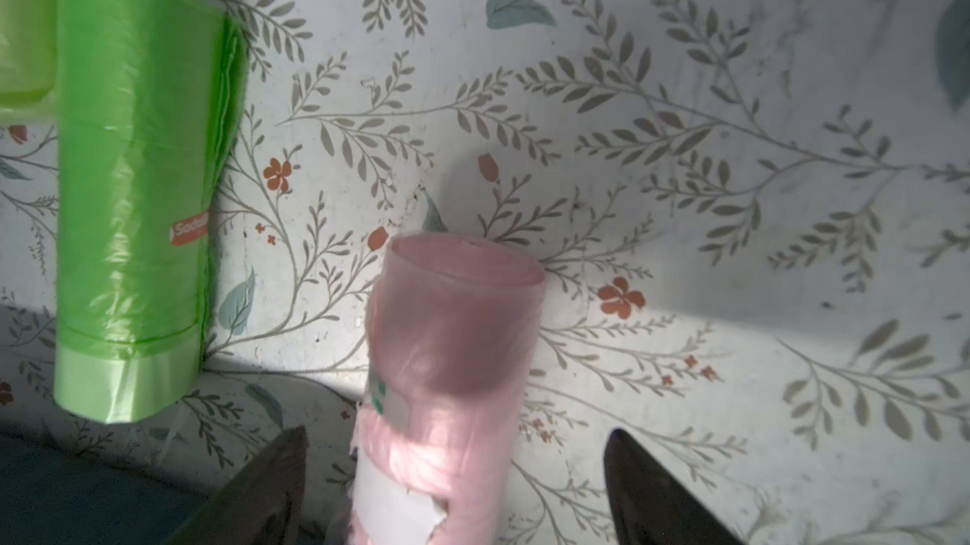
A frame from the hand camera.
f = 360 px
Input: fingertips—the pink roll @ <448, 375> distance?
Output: Roughly 20 mm.
